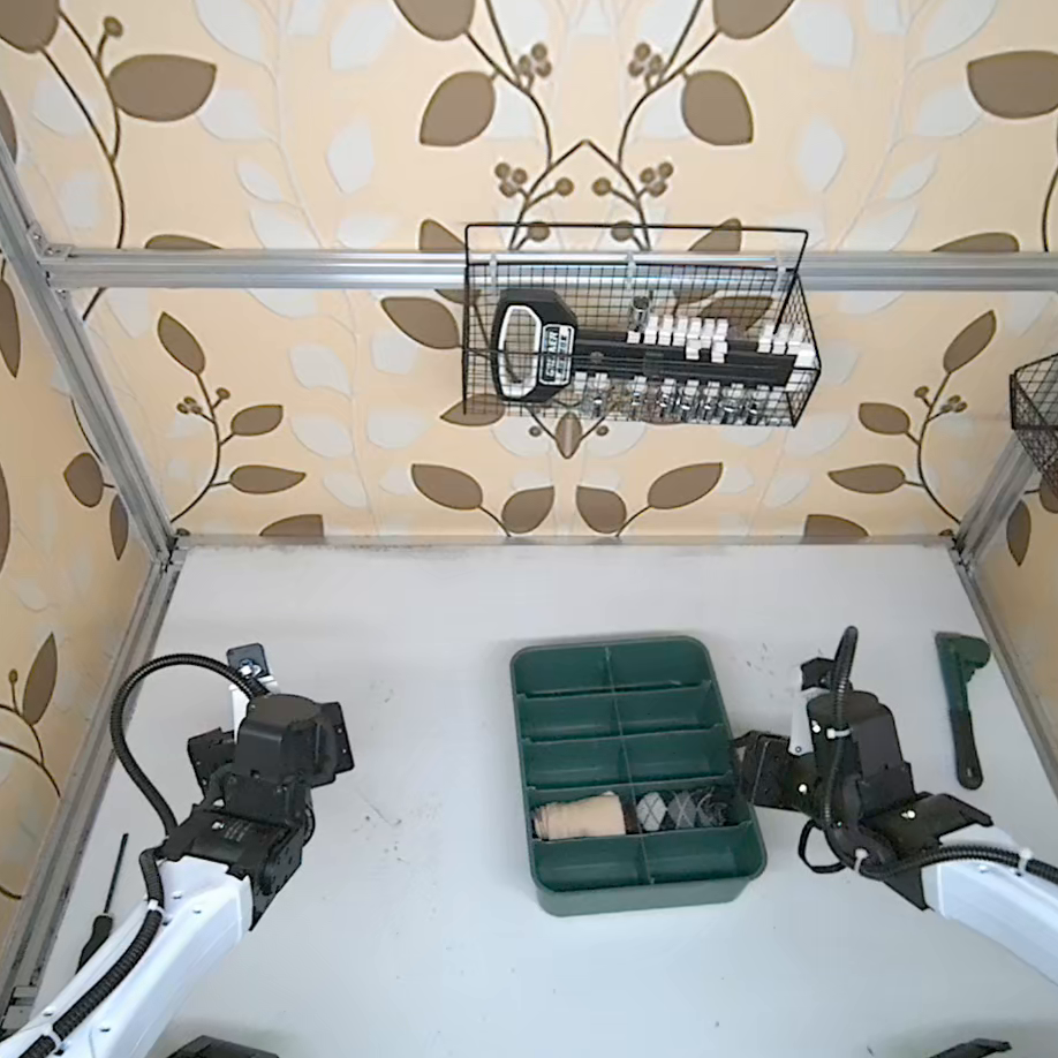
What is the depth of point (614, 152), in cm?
85.8
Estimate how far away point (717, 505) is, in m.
1.211
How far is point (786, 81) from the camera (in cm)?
80.4
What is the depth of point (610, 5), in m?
0.765
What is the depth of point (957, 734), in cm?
101.1
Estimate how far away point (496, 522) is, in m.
1.239
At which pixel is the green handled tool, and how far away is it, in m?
(957, 656), 1.073 m
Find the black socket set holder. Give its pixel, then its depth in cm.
(539, 347), 84.9 cm
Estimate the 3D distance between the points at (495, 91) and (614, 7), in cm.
12.8
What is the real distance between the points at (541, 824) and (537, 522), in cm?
51.0
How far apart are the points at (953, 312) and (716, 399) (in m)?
0.341
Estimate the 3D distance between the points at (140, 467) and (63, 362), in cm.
19.0
